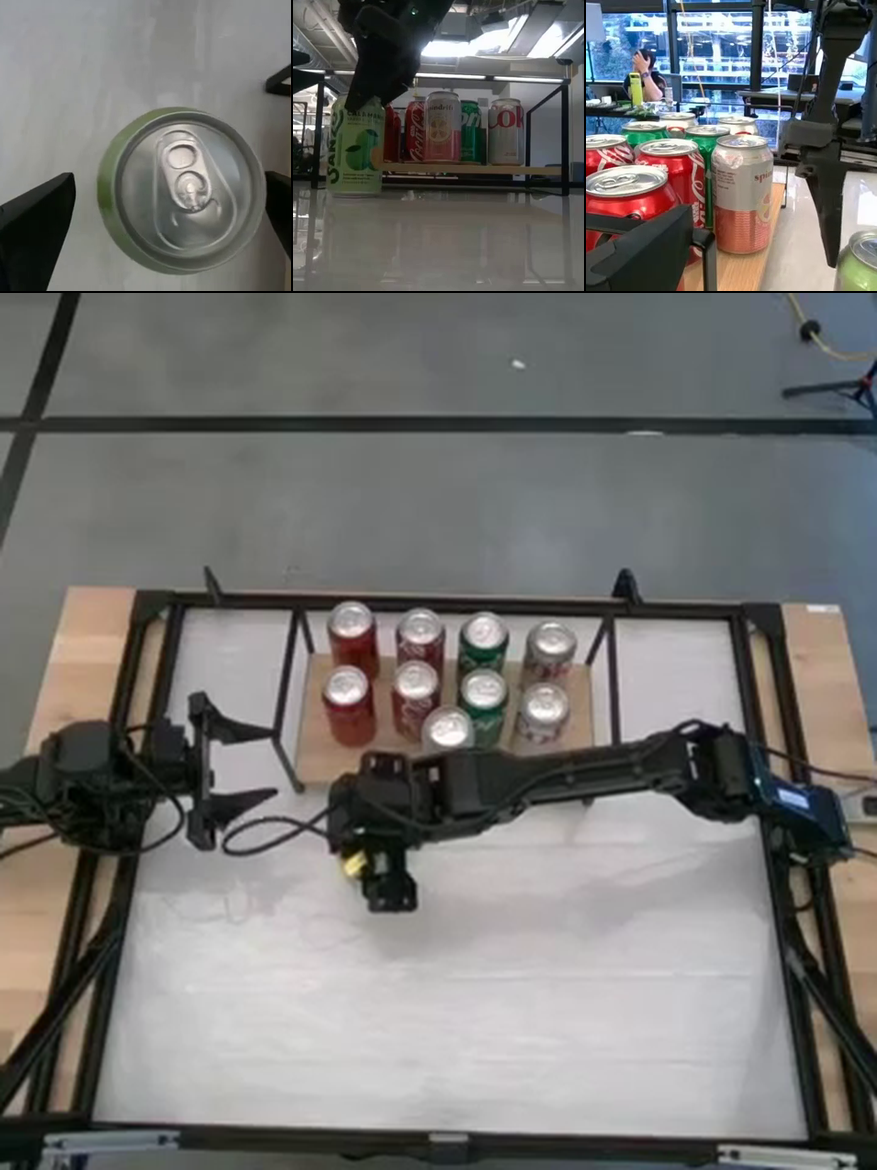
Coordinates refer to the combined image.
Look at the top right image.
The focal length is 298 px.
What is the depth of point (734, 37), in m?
3.025
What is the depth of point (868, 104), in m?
0.215
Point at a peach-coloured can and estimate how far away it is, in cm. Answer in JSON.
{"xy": [742, 194], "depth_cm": 30.7}
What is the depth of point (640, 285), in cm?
7.1
